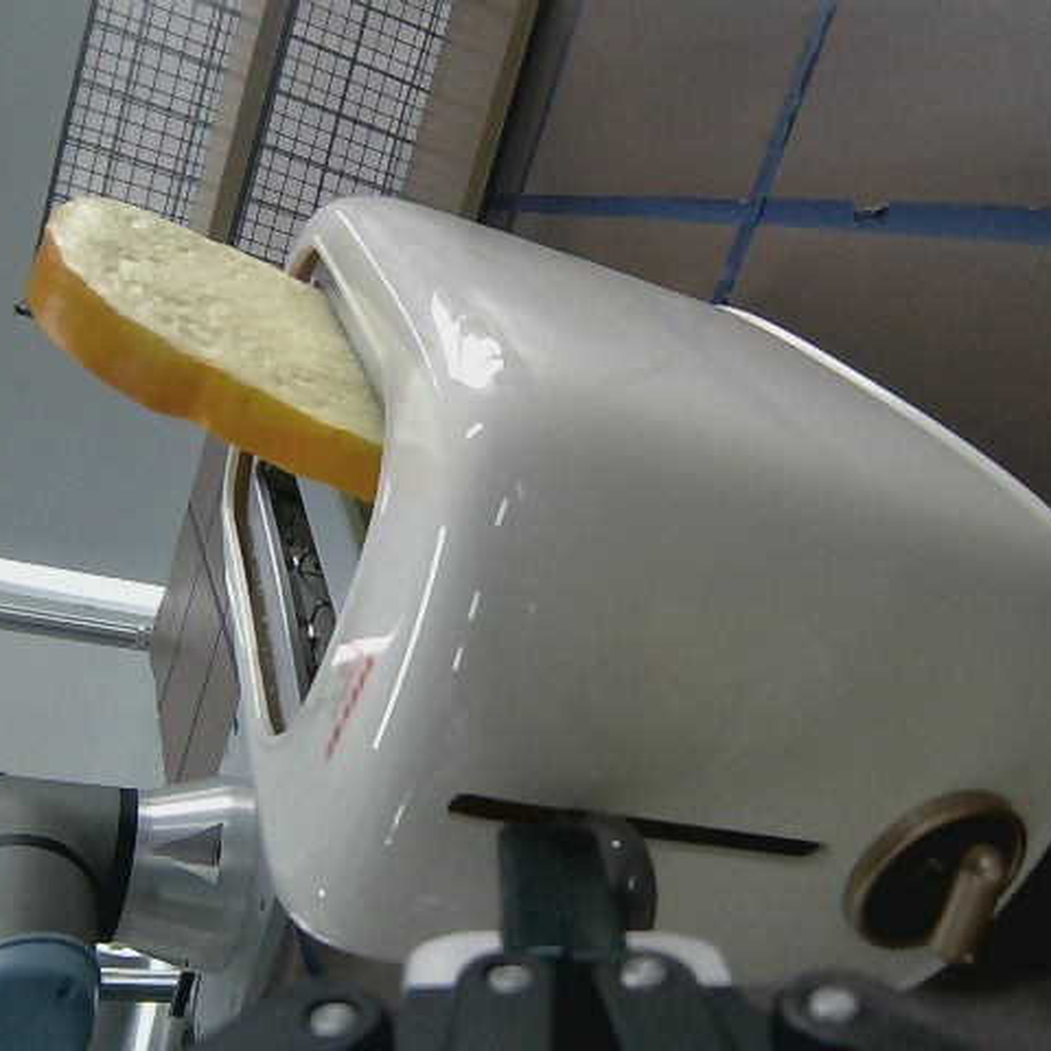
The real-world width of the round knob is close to 1.1 in.
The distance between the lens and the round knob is 7.7 in.
